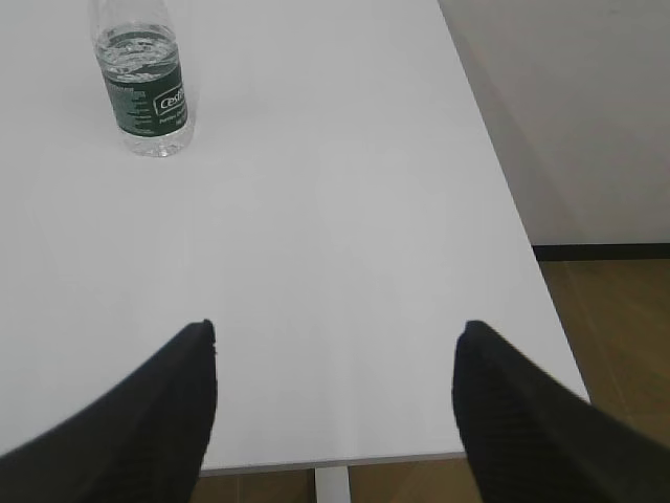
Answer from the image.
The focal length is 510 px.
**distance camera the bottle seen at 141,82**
I'd estimate 39.0 centimeters.

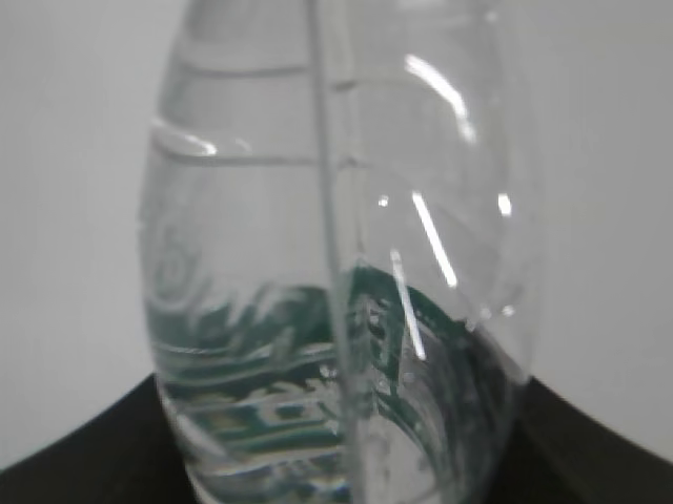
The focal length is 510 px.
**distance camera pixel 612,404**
I'd estimate 25.1 centimeters.

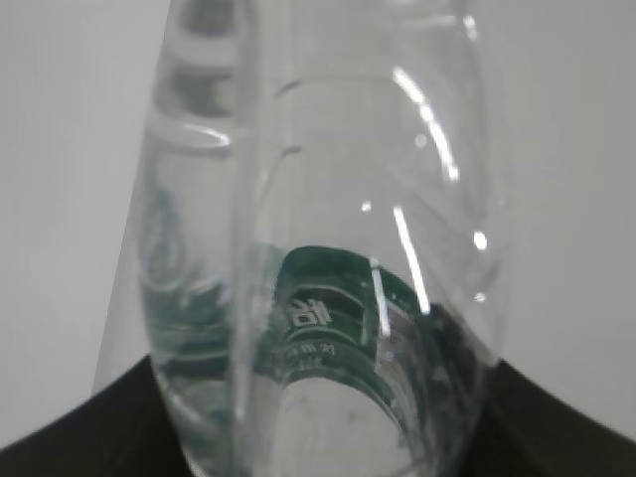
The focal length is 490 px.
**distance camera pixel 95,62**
I'd estimate 38.8 centimeters.

